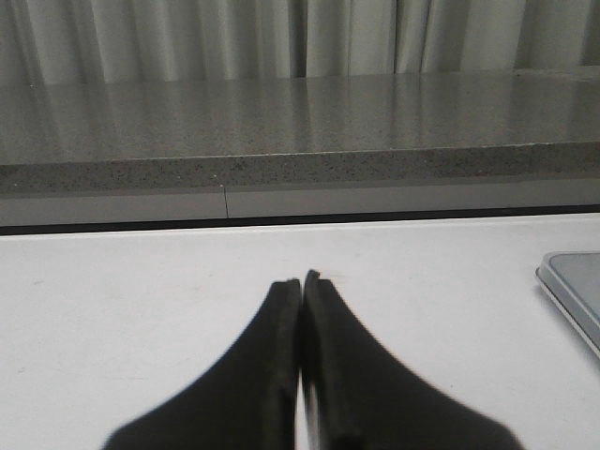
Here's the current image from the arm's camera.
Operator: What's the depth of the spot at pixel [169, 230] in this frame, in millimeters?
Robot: 591
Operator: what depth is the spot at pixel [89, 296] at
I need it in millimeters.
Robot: 460
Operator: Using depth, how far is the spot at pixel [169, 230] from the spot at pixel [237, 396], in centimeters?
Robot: 54.7
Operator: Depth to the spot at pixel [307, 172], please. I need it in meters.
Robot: 0.561
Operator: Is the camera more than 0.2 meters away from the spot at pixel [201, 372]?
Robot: Yes
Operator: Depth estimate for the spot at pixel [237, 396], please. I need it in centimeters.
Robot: 6.8
